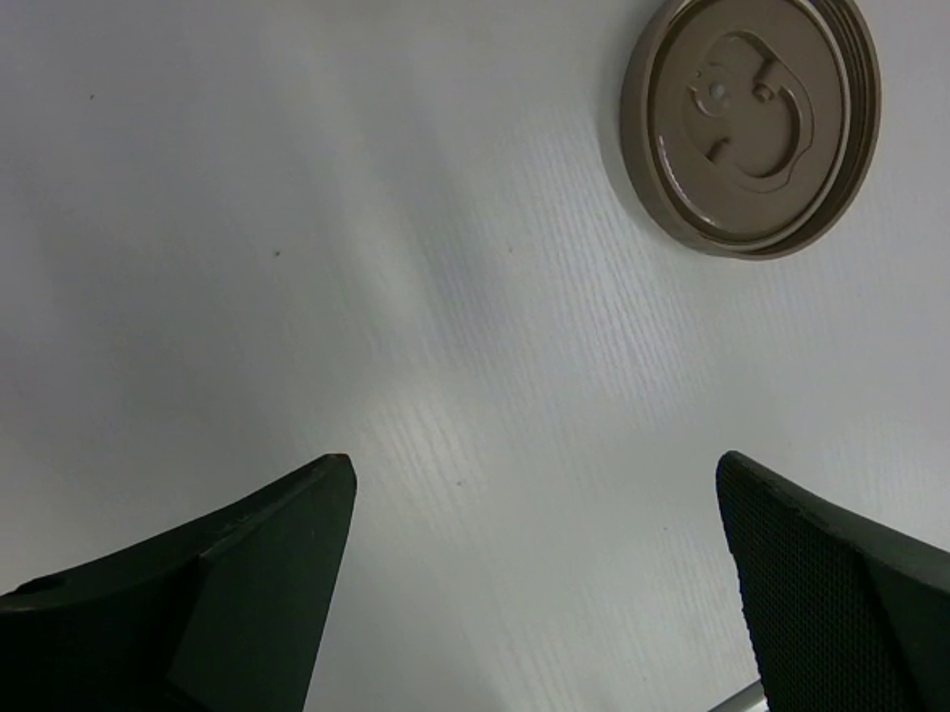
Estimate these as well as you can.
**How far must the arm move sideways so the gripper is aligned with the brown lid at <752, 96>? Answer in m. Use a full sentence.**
The lateral move that lines the hand up with the brown lid at <752, 96> is 0.092 m right.

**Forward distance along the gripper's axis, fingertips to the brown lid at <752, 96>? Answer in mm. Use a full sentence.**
The fingertips would draw even with the brown lid at <752, 96> after a forward move of 181 mm.

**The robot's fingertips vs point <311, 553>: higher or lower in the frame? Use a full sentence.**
The robot's fingertips are higher in the frame.

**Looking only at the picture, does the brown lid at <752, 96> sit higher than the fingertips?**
Yes.

